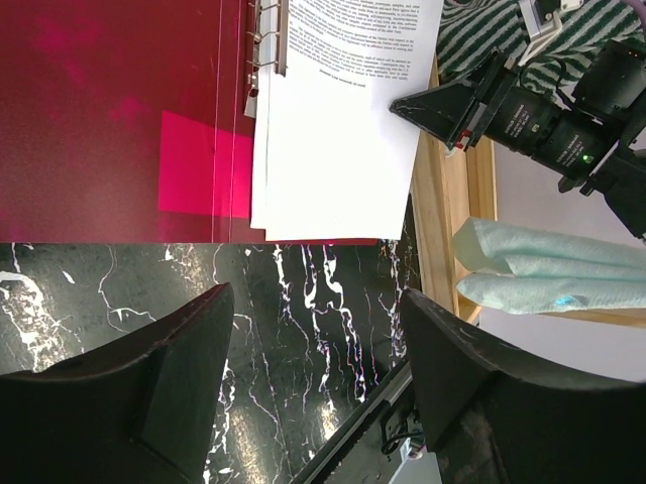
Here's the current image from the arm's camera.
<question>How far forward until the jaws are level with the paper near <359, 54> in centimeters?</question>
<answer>about 36.4 centimetres</answer>
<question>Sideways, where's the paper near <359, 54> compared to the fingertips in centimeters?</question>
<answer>3.9 centimetres to the right</answer>
